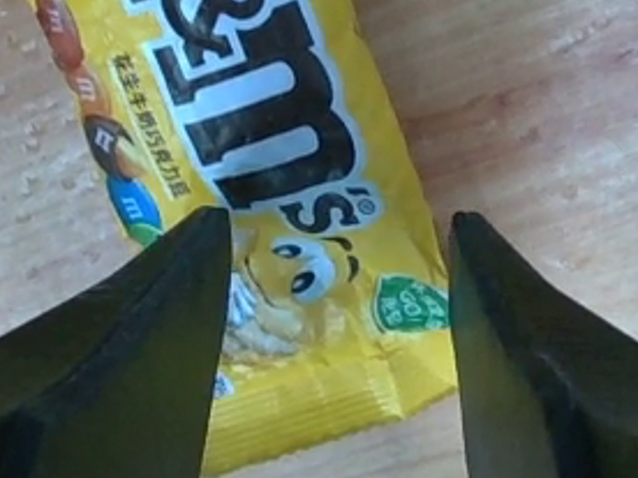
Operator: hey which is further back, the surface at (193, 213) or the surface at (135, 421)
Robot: The surface at (193, 213)
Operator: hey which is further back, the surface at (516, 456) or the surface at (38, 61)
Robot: The surface at (38, 61)
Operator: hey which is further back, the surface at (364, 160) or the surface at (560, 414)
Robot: The surface at (364, 160)
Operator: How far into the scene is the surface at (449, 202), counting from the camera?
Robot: Approx. 0.169 metres
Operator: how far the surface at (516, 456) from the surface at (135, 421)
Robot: Approx. 0.039 metres
